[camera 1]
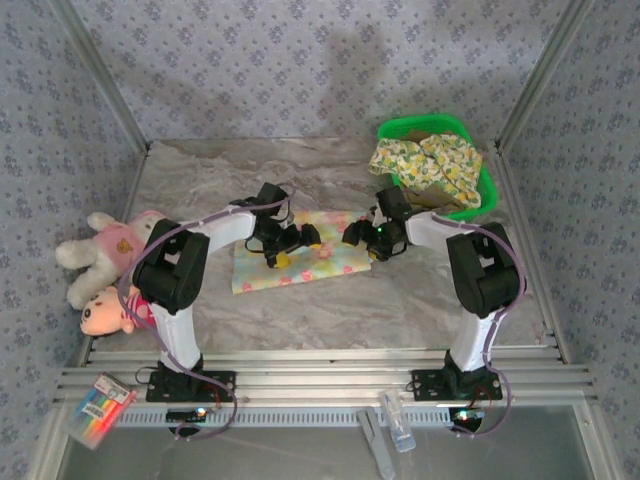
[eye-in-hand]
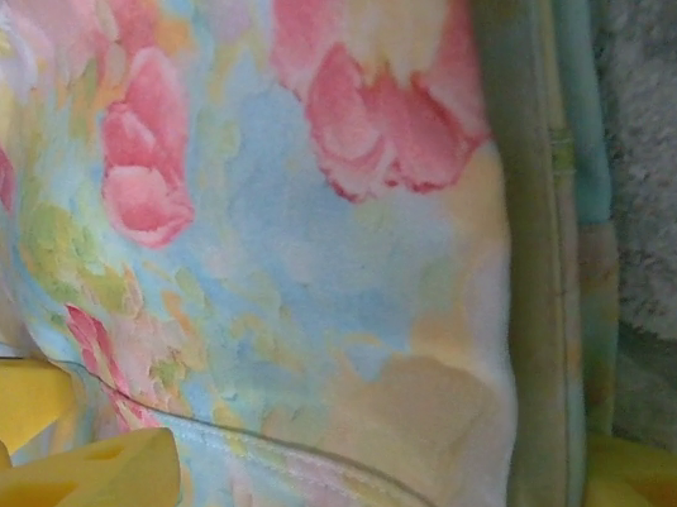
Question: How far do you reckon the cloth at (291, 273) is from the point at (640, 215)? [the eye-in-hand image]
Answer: Straight line: 0.057 m.

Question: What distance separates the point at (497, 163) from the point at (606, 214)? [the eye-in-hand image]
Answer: roughly 0.022 m

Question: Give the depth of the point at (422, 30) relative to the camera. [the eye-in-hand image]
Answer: Roughly 0.065 m from the viewpoint.

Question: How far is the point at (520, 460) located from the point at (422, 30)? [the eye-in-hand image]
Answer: About 0.063 m.

